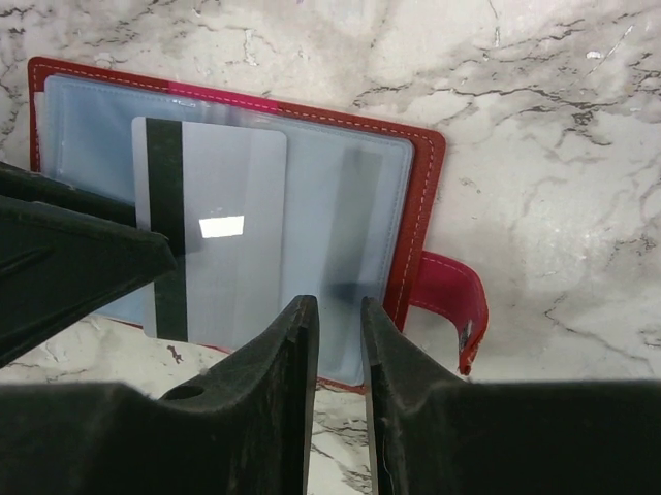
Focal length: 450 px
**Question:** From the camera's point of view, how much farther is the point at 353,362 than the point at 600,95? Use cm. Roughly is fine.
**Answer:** Roughly 4 centimetres.

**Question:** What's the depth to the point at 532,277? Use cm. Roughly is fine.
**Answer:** Roughly 15 centimetres.

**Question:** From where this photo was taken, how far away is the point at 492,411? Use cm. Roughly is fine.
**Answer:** Roughly 3 centimetres.

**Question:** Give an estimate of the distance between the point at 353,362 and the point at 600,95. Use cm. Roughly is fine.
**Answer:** Roughly 12 centimetres.

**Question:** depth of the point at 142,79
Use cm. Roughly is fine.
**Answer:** Roughly 17 centimetres.

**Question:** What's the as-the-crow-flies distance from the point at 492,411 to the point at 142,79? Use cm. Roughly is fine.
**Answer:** Roughly 17 centimetres.

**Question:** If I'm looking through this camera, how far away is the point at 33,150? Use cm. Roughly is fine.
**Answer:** Roughly 19 centimetres.

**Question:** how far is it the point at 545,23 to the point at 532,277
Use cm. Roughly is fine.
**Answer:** Roughly 8 centimetres.

